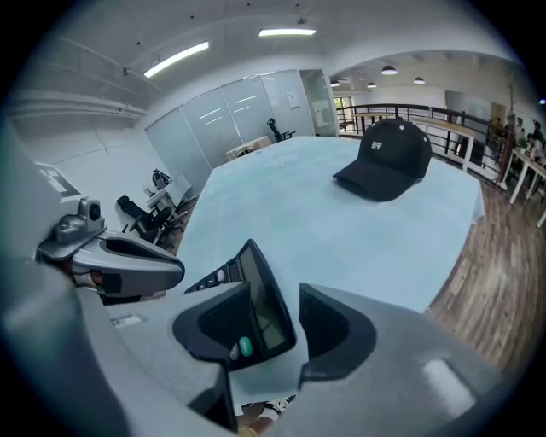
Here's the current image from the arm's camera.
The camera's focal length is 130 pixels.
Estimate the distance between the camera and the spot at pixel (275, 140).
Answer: 3257 millimeters
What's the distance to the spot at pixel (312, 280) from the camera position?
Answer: 140 millimeters
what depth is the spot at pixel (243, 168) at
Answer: 637 millimeters
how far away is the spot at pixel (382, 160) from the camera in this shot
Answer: 194 millimeters
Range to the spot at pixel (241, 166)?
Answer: 708 millimeters
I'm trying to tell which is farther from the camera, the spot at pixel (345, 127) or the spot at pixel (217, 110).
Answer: the spot at pixel (345, 127)
